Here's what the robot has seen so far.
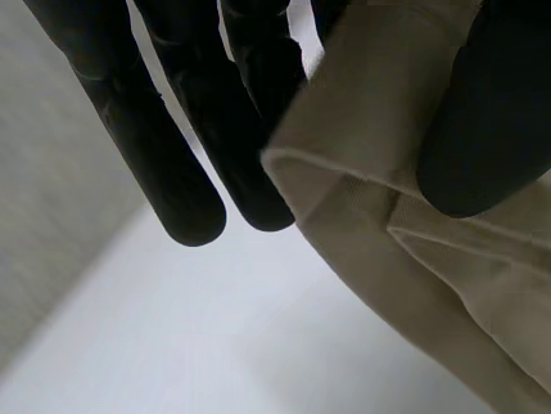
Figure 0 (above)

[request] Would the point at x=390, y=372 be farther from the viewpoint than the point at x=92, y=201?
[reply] nope
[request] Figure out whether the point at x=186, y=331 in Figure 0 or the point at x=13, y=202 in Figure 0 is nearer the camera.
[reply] the point at x=186, y=331 in Figure 0
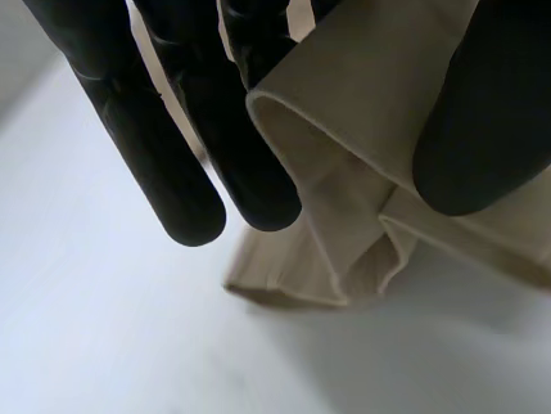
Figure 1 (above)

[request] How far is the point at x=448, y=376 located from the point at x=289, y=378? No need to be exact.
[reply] 0.07 metres
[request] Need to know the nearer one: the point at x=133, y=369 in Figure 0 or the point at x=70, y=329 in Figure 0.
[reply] the point at x=133, y=369 in Figure 0
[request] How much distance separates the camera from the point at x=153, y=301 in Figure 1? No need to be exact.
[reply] 0.31 metres
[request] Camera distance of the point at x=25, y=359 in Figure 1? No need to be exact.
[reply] 0.36 metres
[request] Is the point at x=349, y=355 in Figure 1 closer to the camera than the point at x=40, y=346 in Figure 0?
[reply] yep
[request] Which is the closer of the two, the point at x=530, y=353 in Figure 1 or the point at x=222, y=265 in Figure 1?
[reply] the point at x=530, y=353 in Figure 1
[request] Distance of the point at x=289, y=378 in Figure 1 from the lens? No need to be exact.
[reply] 0.23 metres
